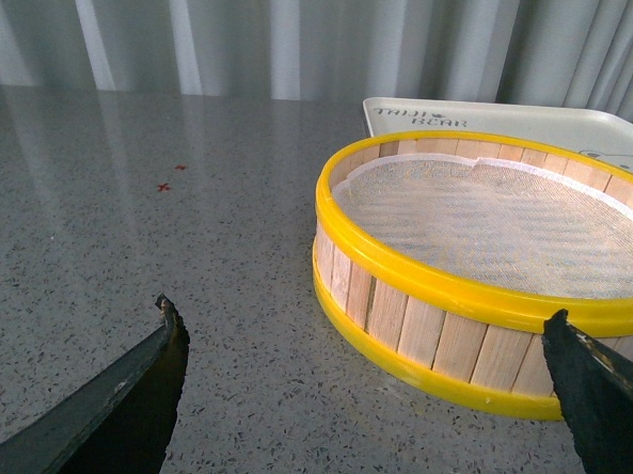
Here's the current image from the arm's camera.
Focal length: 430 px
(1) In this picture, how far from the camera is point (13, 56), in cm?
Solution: 67.8 cm
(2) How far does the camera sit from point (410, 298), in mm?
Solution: 191 mm
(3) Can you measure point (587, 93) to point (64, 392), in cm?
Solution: 78.5 cm
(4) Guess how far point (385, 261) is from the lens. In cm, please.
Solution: 19.5 cm
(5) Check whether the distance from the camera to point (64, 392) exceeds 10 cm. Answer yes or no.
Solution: yes
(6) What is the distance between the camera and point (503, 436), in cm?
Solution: 19.0 cm
